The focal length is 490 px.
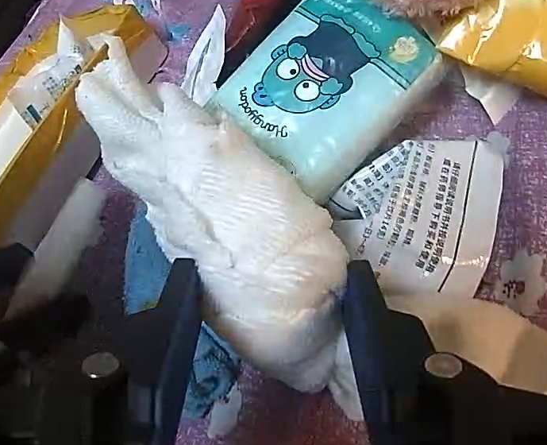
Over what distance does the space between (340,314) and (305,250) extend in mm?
19

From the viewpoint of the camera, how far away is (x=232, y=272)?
11.8cm

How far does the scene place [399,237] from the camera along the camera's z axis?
0.139m

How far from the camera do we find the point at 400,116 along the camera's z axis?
0.497 ft

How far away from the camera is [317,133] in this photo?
5.99 inches

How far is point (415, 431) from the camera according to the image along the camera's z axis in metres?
0.073

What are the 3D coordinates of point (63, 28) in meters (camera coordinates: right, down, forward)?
(-0.127, -0.113, 0.259)

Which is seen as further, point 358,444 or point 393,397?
point 358,444

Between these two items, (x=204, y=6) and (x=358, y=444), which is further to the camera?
(x=204, y=6)

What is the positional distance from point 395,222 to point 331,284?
35 mm

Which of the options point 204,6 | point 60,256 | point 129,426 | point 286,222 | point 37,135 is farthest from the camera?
point 204,6

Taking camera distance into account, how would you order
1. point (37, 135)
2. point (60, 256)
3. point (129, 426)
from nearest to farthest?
1. point (129, 426)
2. point (60, 256)
3. point (37, 135)

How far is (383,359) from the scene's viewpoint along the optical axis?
0.282 ft

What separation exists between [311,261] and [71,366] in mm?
62

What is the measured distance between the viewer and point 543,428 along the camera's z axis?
7.0cm

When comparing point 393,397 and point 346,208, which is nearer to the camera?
point 393,397

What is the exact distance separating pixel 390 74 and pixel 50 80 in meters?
0.196

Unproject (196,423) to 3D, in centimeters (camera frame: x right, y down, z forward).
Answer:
(-2.6, 7.0, 15.7)

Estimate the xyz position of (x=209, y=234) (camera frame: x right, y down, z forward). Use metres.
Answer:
(-0.016, 0.003, 0.123)

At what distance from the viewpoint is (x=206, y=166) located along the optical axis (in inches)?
4.97

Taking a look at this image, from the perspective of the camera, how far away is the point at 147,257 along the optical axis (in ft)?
0.687

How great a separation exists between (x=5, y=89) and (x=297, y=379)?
380mm

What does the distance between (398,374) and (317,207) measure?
0.057 metres
